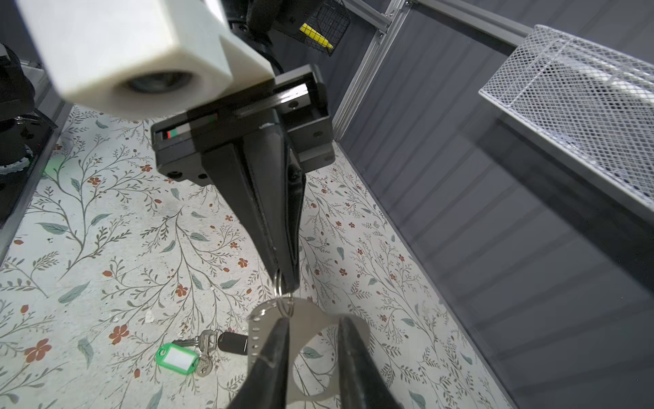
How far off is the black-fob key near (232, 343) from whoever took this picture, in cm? 30.6 cm
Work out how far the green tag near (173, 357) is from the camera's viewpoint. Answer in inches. 10.7 in
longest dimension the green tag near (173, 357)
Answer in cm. 4.8 cm
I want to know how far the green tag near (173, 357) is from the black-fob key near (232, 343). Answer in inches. 2.6 in
